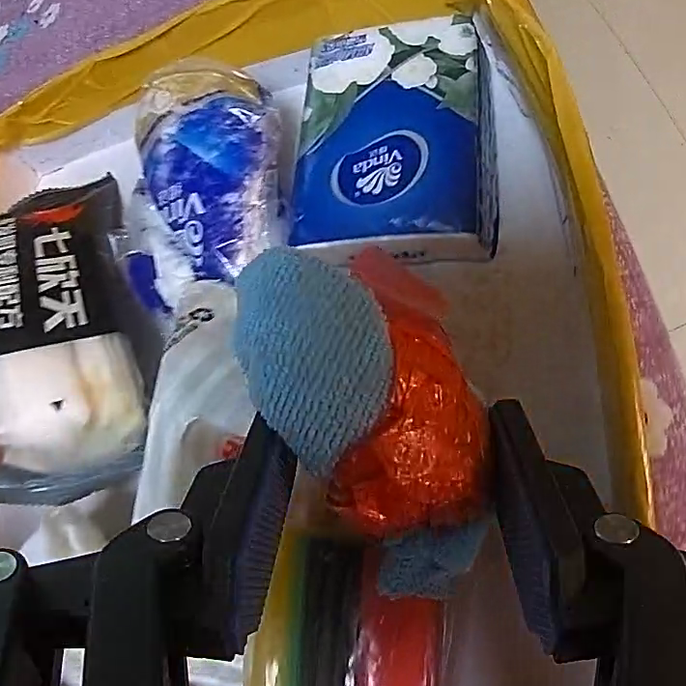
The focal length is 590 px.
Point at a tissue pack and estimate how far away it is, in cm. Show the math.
Pixel: (396, 143)
Edge pixels: (298, 139), (493, 137)
Size in the image = √((493 − 298)² + (139 − 137)²) = 195 px
Physical size ≈ 5.5 cm
Distance from the camera = focal length × physical size ÷ size in the image = 590 × 5.5 ÷ 195 = 16.6 cm
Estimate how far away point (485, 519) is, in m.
0.11
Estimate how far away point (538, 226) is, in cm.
16.0
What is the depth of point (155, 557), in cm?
7.0
